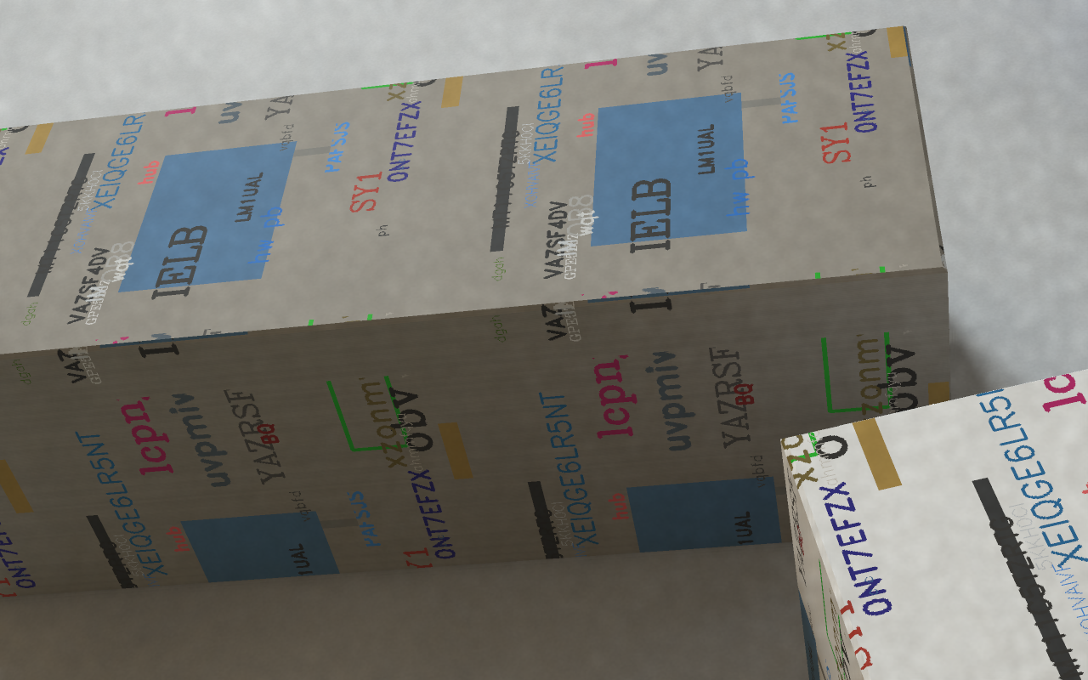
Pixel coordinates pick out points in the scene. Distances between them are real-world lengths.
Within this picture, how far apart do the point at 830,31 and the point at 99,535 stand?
25.0 cm

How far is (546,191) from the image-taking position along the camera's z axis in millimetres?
352

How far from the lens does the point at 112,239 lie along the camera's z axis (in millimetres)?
366

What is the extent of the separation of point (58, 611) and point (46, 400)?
0.062m

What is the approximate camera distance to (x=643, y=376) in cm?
33.8

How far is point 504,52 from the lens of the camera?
52.3 centimetres

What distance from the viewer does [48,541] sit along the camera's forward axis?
38.2 centimetres

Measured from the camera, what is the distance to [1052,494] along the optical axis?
26.5 centimetres

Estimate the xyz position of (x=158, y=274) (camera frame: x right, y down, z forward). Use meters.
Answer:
(-0.077, -0.013, 0.354)

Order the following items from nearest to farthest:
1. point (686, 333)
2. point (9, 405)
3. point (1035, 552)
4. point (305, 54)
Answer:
point (1035, 552), point (686, 333), point (9, 405), point (305, 54)

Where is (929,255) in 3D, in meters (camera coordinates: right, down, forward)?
(0.069, -0.015, 0.319)

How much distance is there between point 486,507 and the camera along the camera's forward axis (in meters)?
0.366

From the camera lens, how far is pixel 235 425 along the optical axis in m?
0.354

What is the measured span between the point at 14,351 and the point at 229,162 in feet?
0.208

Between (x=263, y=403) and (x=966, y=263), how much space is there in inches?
6.87

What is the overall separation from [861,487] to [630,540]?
0.104 m

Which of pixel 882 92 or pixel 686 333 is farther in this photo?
pixel 882 92

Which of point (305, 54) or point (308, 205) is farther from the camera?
point (305, 54)

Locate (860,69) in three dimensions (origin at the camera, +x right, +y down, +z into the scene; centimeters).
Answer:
(6.5, -5.5, 36.4)

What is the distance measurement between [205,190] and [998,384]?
0.581 feet

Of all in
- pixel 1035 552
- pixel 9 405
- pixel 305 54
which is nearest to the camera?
pixel 1035 552

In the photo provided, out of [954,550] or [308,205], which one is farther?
[308,205]

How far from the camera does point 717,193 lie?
0.343m
